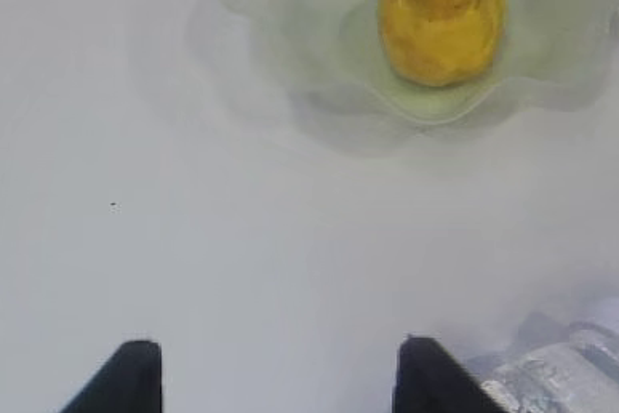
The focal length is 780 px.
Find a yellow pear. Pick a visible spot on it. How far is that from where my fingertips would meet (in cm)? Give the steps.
Where the fingertips would meet: at (277, 396), depth ~ 12.0 cm
Yellow pear: at (443, 10), depth ~ 39.8 cm
Ahead = object depth - fingertip depth = 39.8 - 12.0 = 27.8 cm
Right of the fingertips ~ 8.9 cm
Down from the fingertips ~ -12.2 cm
Straight-line distance = sqrt(ahead**2 + right**2 + down**2) = sqrt(27.8**2 + 8.9**2 + (-12.2)**2) = 31.6 cm
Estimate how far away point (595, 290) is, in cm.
36.2
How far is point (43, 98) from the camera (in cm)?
46.3
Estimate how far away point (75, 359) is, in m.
0.359
